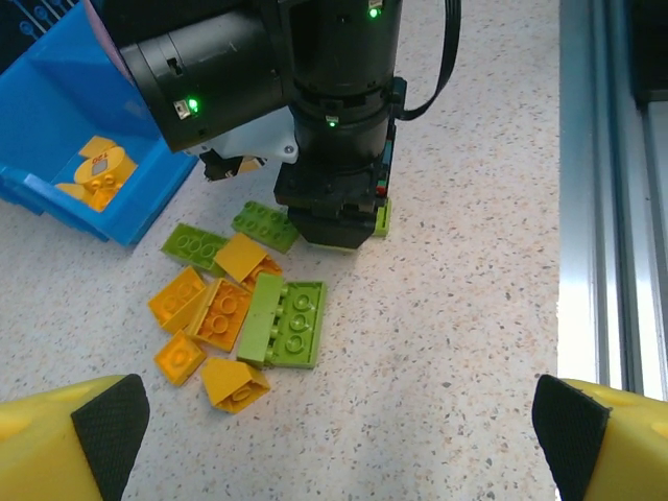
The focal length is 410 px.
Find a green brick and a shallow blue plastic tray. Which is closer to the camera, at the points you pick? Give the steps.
Green brick: at (258, 329), depth ≈ 28.3 cm
Shallow blue plastic tray: at (66, 96), depth ≈ 49.5 cm
Depths: 28.3 < 49.5
Closer: green brick
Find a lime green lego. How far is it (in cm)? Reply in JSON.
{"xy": [258, 221], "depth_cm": 36.3}
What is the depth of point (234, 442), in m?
0.278
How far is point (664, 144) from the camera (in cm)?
29.4
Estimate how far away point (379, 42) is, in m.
0.178
